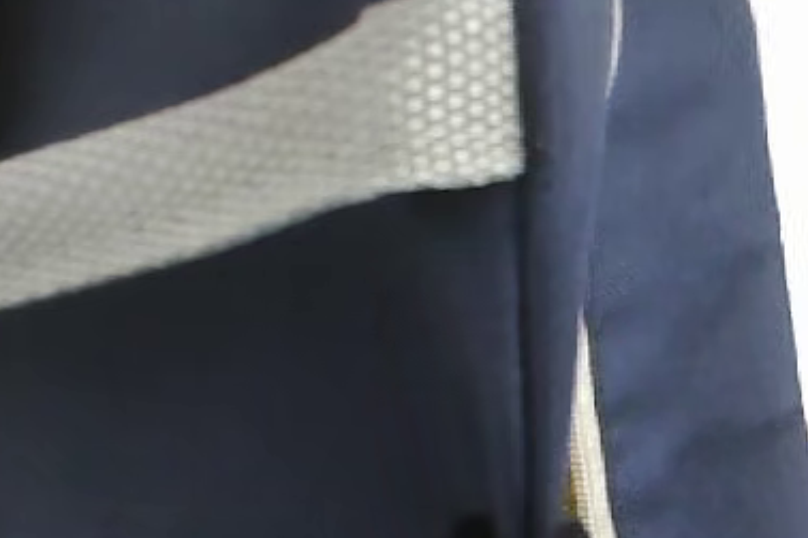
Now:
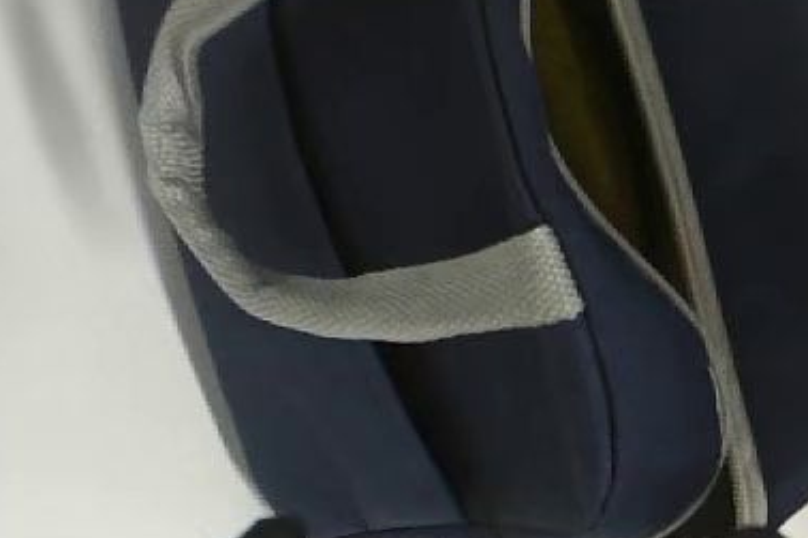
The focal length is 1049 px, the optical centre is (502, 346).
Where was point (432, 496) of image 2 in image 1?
out of view
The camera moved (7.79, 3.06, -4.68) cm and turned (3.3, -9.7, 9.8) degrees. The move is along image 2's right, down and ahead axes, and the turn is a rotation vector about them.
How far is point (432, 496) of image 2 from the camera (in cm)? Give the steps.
In image 1: out of view, so can't triangulate
Estimated depth ≈ 29.6 cm
